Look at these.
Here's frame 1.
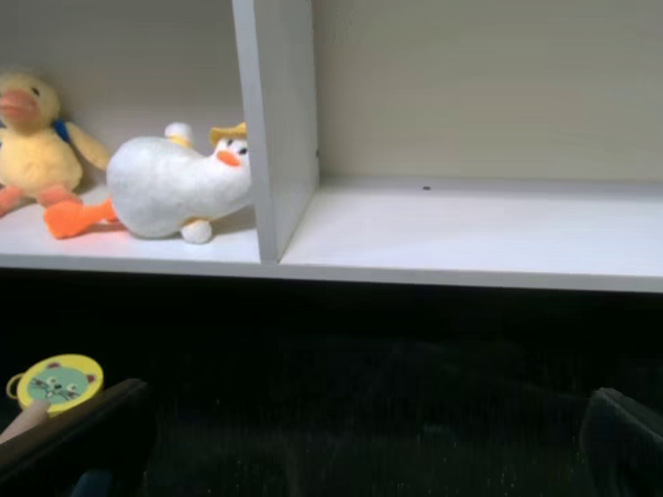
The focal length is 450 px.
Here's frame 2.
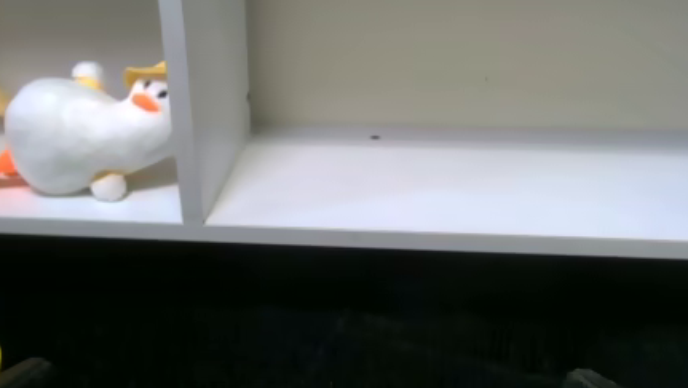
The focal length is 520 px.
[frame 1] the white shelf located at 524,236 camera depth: 34 cm
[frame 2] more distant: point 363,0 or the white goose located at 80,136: point 363,0
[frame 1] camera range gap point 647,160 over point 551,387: 8 cm
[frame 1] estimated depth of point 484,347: 37 cm
